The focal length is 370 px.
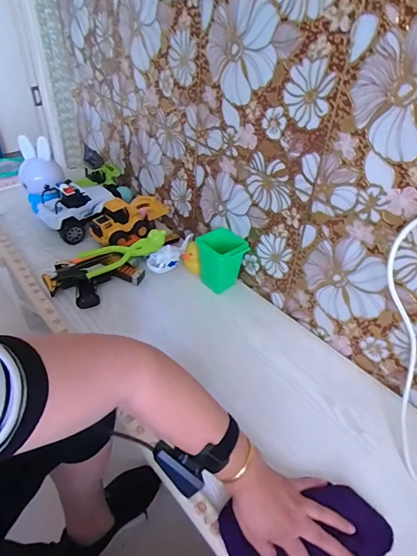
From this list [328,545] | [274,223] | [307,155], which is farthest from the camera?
[274,223]

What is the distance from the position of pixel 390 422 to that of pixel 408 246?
285 mm

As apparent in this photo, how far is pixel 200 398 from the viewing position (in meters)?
0.42

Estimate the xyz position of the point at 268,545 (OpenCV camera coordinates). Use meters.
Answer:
(0.072, 0.319, 0.442)

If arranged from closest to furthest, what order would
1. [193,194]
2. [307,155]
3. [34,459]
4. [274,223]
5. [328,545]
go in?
[328,545] → [34,459] → [307,155] → [274,223] → [193,194]

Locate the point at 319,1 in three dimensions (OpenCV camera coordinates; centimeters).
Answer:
(14.4, -36.0, 48.3)

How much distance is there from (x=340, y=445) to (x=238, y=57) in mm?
650

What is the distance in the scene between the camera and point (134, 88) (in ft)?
2.89

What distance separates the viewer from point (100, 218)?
2.949ft

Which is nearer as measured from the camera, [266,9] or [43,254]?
[266,9]

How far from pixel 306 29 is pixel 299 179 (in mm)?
208

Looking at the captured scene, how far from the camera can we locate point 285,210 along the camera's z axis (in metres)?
0.67

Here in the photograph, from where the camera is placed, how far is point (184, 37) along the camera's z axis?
27.03 inches

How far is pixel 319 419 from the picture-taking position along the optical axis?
0.62 meters

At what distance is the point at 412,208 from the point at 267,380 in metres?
0.38

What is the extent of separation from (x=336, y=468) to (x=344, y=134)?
49.3cm

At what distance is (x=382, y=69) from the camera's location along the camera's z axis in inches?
18.14

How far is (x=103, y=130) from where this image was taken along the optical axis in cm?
108.7

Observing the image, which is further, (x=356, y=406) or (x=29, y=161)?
(x=29, y=161)

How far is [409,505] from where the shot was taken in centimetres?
50.5

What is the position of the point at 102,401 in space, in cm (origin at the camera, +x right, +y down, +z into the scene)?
(-9.9, 11.5, 34.6)

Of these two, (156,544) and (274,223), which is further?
(156,544)

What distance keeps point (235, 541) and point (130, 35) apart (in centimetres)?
93.0
